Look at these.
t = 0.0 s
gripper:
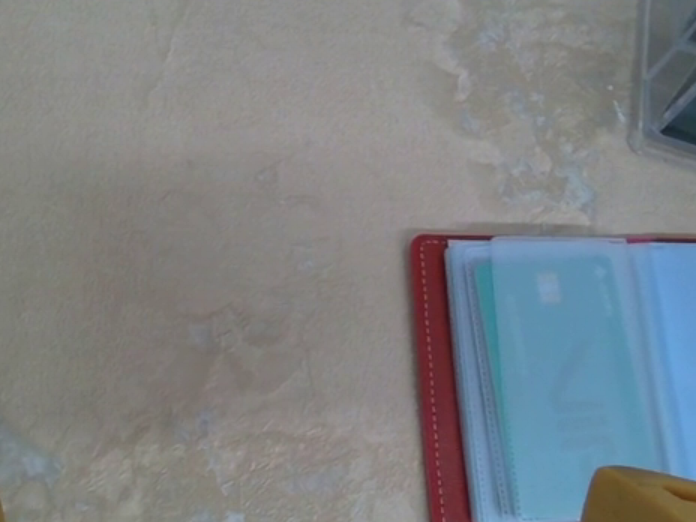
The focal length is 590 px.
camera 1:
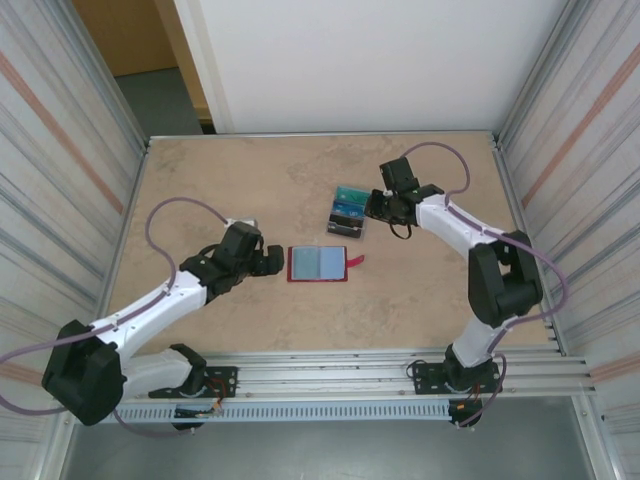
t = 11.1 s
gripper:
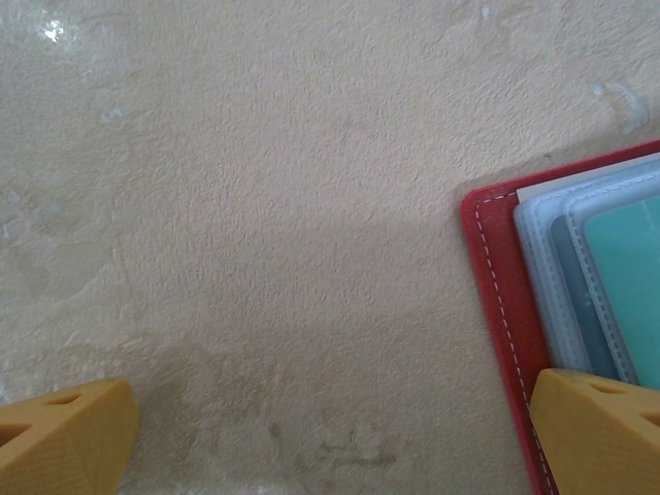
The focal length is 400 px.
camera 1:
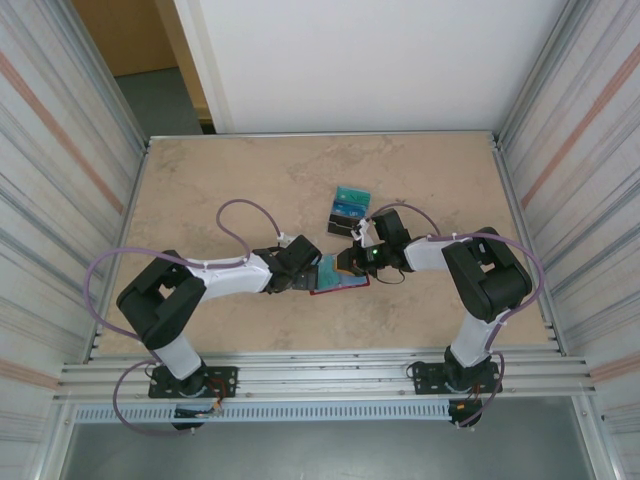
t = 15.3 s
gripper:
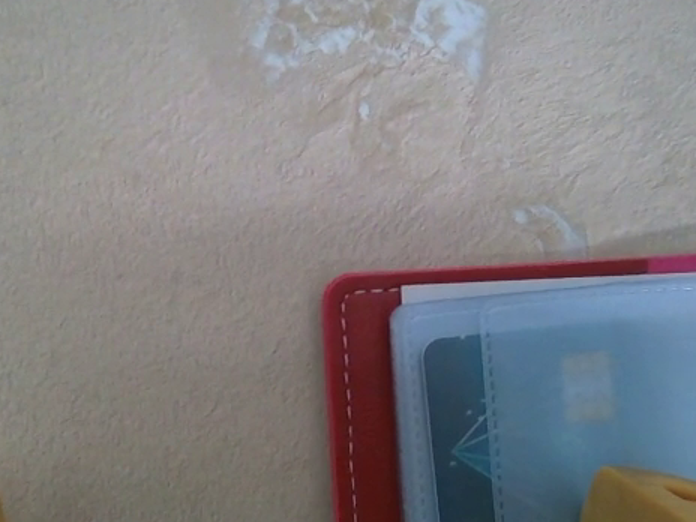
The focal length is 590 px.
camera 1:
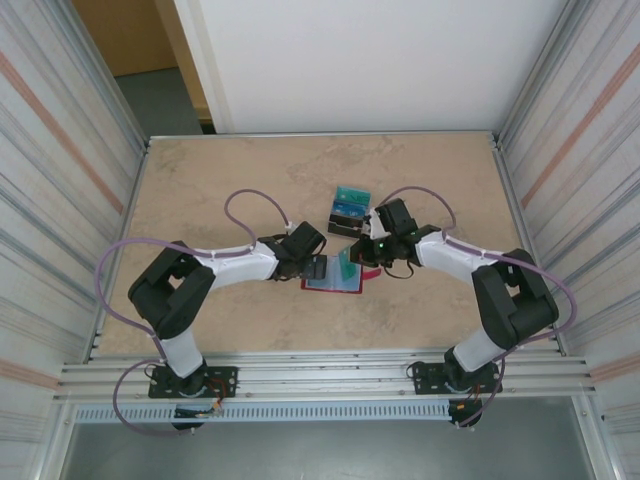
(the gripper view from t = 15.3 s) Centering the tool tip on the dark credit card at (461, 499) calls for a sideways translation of 3 cm right.
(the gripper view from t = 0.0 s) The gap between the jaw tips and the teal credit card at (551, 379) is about 14 cm.
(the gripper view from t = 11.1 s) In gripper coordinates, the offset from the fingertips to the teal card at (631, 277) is 6 cm right, 3 cm up and 0 cm forward.
